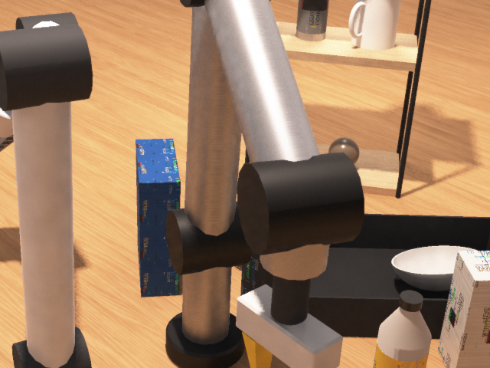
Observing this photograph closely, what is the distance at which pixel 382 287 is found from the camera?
1.410 metres

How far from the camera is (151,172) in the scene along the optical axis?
128.9 cm

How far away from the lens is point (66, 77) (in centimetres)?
74.7

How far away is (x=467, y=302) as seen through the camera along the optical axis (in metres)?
1.151

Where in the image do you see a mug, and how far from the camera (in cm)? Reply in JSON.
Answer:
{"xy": [374, 24], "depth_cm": 159.7}

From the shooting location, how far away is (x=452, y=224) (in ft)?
4.917

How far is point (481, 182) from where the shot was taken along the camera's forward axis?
178.0cm

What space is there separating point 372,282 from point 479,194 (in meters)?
0.441

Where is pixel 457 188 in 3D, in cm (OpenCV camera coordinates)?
(45.7, 0.9, 175.3)

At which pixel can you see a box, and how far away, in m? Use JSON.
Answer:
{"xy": [154, 212], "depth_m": 1.285}

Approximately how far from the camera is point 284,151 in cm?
80.6

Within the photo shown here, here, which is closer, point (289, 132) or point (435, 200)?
point (289, 132)

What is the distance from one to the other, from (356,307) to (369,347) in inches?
2.63

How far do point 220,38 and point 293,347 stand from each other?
1.116 feet

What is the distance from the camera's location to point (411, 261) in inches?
57.03

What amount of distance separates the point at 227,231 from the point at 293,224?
35.7 centimetres

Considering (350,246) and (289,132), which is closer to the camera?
(289,132)

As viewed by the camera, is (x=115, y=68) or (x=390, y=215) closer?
(x=390, y=215)

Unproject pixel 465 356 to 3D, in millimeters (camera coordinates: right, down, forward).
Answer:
(321, 250, 1187)
